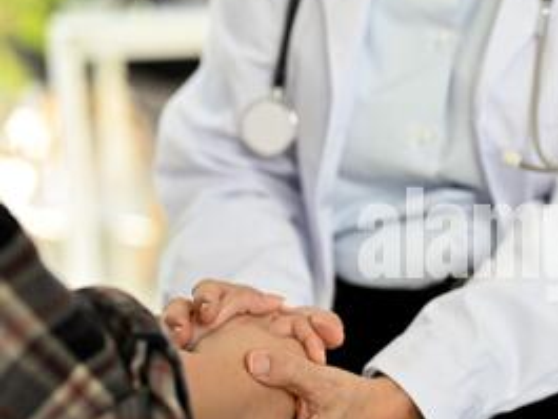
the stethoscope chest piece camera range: 6.7 ft.
